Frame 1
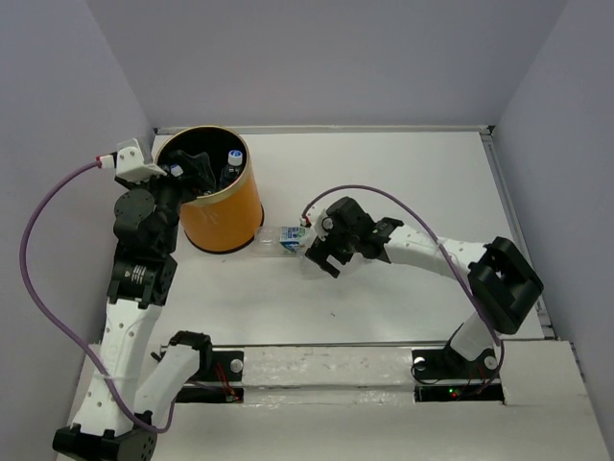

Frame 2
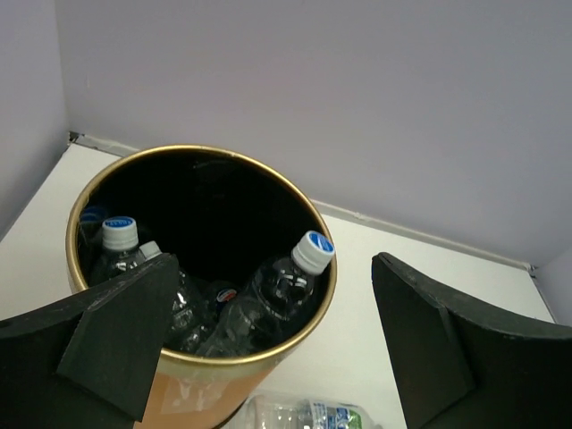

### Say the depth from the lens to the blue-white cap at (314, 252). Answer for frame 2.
approximately 28 centimeters

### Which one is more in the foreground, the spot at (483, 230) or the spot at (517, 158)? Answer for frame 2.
the spot at (517, 158)

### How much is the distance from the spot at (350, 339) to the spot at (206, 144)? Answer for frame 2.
approximately 45 centimeters

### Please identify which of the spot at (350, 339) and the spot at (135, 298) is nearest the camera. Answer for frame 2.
the spot at (135, 298)

